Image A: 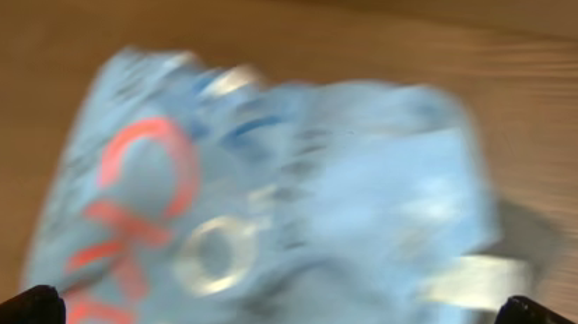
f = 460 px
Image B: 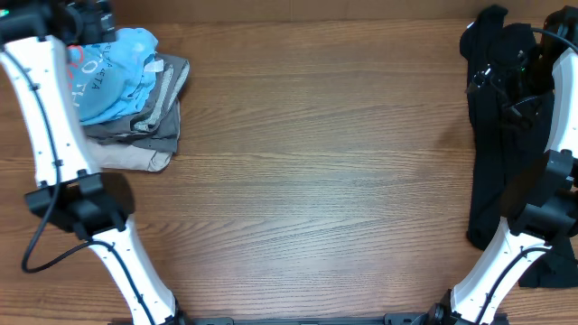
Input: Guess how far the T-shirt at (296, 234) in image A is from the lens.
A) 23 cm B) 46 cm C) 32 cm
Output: A) 23 cm
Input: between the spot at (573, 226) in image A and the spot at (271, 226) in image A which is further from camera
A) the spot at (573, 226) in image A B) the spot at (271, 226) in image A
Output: A) the spot at (573, 226) in image A
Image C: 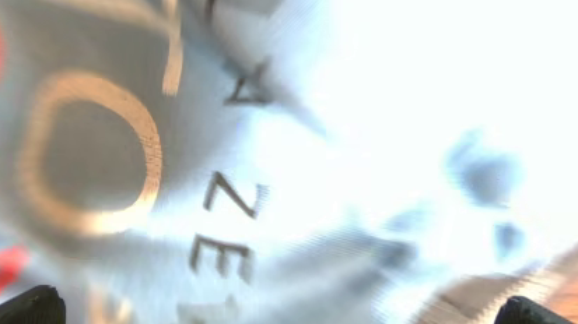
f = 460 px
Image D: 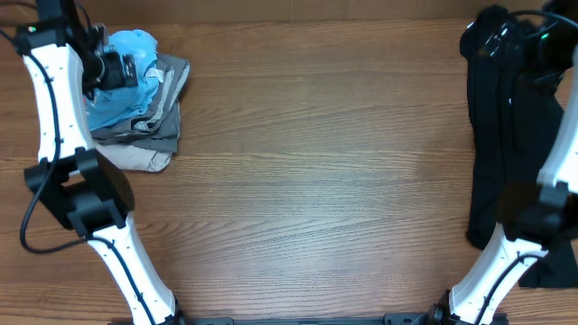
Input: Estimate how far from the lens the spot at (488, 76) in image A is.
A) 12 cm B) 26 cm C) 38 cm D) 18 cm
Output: C) 38 cm
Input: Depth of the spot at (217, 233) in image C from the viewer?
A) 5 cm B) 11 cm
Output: B) 11 cm
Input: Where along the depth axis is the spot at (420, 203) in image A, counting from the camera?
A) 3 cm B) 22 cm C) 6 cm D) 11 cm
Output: B) 22 cm
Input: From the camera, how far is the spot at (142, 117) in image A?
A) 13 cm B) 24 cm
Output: B) 24 cm
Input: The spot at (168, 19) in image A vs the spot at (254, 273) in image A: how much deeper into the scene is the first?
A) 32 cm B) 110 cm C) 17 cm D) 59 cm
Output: C) 17 cm
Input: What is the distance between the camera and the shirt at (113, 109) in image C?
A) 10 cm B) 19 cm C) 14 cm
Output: A) 10 cm
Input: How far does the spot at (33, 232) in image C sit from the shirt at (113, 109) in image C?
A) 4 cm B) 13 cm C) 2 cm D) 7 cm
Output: A) 4 cm
